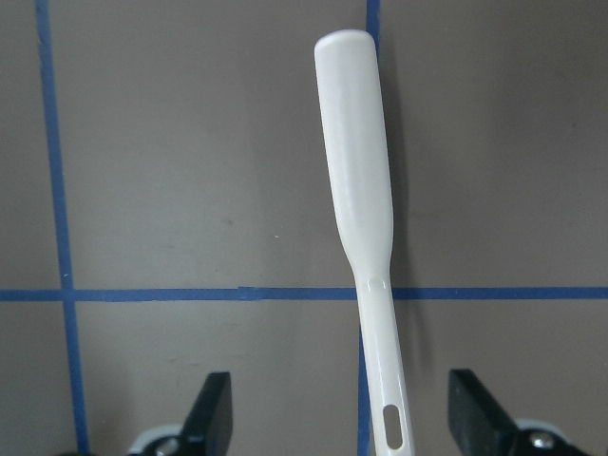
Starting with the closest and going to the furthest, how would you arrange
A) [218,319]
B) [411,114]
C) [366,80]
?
[366,80], [411,114], [218,319]

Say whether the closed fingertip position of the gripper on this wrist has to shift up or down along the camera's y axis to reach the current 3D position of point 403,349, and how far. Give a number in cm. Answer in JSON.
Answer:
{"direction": "down", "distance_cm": 4.1}

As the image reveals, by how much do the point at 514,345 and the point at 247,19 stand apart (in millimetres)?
328

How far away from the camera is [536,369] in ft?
1.181

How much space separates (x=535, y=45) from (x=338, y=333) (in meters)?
0.264

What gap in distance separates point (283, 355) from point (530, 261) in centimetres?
21.1

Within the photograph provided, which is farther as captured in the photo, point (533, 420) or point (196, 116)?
point (533, 420)

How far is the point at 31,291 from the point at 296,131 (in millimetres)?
248

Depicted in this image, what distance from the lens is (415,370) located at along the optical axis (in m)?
0.360

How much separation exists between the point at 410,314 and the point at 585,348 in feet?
0.482

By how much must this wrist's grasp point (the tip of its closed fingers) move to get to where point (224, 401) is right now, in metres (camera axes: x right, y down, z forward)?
(-0.037, -0.005, -0.023)

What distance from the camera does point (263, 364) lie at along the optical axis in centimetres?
36.0

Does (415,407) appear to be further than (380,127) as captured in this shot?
Yes

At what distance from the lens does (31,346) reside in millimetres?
359

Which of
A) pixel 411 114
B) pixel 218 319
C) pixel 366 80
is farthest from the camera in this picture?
pixel 218 319

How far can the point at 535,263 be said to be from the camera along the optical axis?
1.134 feet

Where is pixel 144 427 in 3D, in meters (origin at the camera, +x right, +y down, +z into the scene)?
(-0.140, 0.172, 0.371)

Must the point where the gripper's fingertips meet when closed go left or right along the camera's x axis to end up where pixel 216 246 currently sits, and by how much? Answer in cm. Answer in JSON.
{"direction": "left", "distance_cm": 8.4}

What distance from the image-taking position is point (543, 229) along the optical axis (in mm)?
341

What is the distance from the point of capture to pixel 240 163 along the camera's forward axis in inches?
13.17

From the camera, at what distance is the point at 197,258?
1.139 feet

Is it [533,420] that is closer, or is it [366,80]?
[366,80]

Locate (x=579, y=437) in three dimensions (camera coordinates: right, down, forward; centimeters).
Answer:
(22.8, 18.0, 36.9)

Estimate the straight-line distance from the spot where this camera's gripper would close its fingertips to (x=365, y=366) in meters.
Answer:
0.211

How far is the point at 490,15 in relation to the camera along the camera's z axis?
31.6cm

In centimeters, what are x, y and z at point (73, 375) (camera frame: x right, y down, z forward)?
(-19.6, 12.5, 36.3)
